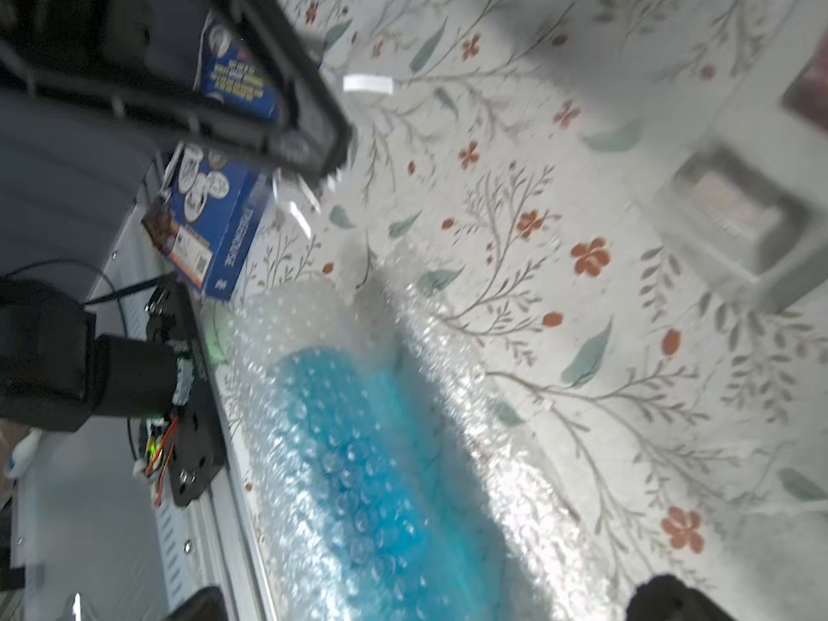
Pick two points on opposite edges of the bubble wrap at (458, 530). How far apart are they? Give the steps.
True span ≈ 12.9 cm
Endpoints: (272, 577), (564, 504)
Span in the image = √((564 − 272)² + (577 − 504)²) = 301 px
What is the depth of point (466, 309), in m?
0.228
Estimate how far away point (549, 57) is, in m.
0.221
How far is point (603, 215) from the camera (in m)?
0.192
